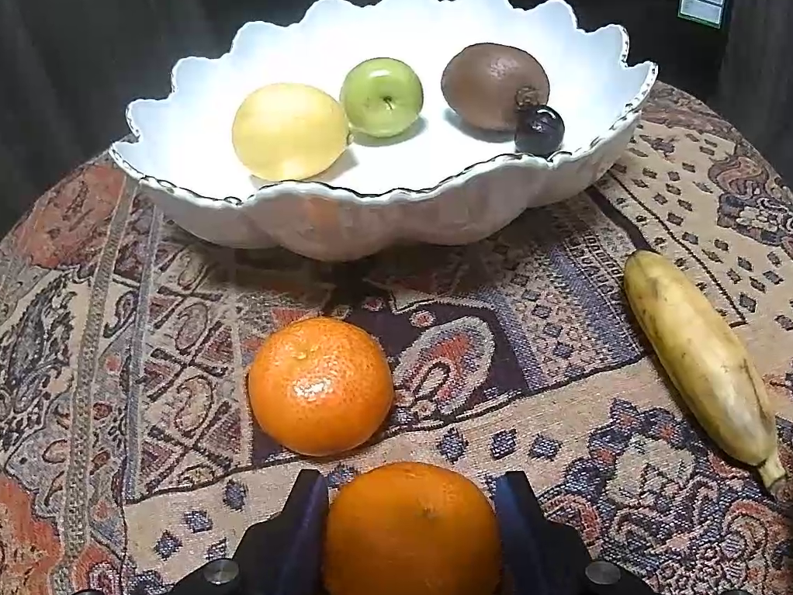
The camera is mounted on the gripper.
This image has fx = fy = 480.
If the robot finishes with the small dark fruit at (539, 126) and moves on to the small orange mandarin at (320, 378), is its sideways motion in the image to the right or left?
left
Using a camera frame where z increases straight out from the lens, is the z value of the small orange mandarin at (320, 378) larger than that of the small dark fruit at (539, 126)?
no
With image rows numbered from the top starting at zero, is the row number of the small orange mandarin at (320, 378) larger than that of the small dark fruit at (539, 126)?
yes
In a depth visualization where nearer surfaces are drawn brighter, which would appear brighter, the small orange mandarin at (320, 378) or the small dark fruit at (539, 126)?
the small orange mandarin
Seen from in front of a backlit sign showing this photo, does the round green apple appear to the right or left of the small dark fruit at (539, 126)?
left
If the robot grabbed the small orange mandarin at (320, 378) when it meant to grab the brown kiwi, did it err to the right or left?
left
